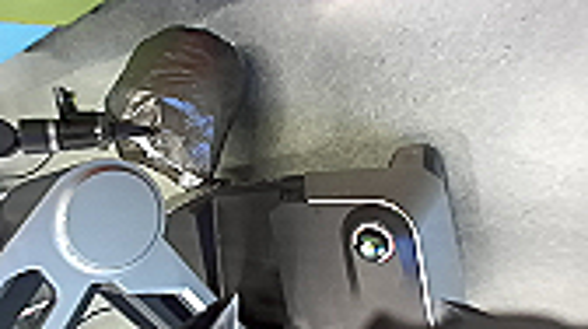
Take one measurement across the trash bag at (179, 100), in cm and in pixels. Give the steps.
Real size ≈ 23.7 cm
Edges: (122, 74), (230, 124)
Apparent size = √((230 - 122)² + (124 - 74)²) = 119 px
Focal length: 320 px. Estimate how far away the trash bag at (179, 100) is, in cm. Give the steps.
Distance from the camera = focal length · real size / apparent size = 320 · 23.7 / 119 = 63.7 cm
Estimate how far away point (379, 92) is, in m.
0.630
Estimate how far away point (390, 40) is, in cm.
59.7
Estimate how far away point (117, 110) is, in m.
0.636
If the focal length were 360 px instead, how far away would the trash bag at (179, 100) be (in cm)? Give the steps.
Distance from the camera = focal length · real size / apparent size = 360 · 23.7 / 119 = 71.7 cm
